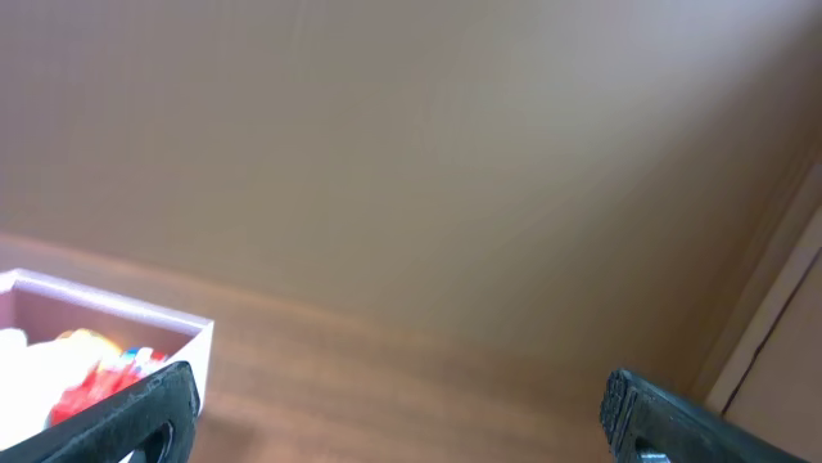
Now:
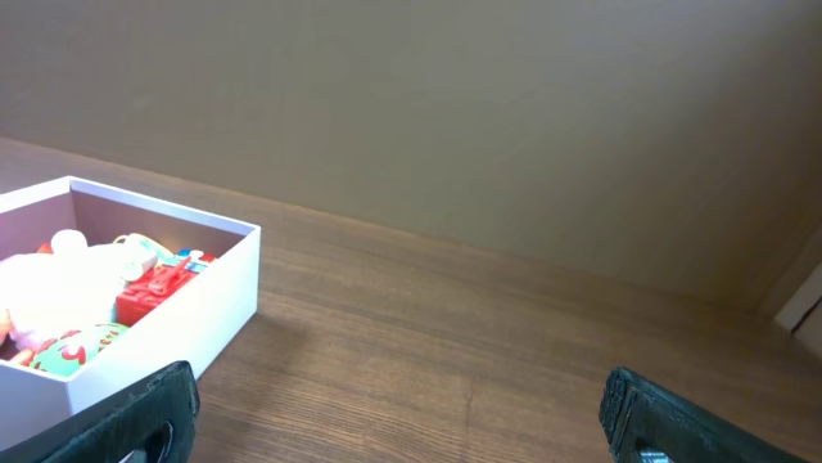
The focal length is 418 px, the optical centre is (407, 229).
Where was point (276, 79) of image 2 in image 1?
[239, 173]
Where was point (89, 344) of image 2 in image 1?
out of view
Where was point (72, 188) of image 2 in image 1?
[16, 287]
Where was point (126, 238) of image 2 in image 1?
[71, 333]
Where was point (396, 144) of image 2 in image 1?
[352, 236]
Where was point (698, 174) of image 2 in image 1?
[626, 266]
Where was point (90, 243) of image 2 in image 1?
[30, 342]
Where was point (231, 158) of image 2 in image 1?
[188, 246]
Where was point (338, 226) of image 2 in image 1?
[292, 315]
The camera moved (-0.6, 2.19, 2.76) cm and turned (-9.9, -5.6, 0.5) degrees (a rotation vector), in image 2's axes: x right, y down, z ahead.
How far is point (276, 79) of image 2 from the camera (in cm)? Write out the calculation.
Match in image 1: (239, 173)
Lens distortion: small
With the camera's turn undone = (239, 173) rotated by (9.9, 5.6, -0.5) degrees = (279, 102)
Shift in y = 102 - 79 = 23 px
Pixels from centre = 102 - 229 = -127 px
Depth = (focal length * move down - pixels from centre * move ahead) / shift = (418 * 2.19 - (-127) * 2.76) / 23 = (915.42 - (-350.52)) / 23 = 1265.94 / 23 = 55.0 cm
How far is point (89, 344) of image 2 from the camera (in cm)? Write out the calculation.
Match in image 1: out of view, so can't triangulate
Depth by eye: about 25.1 cm
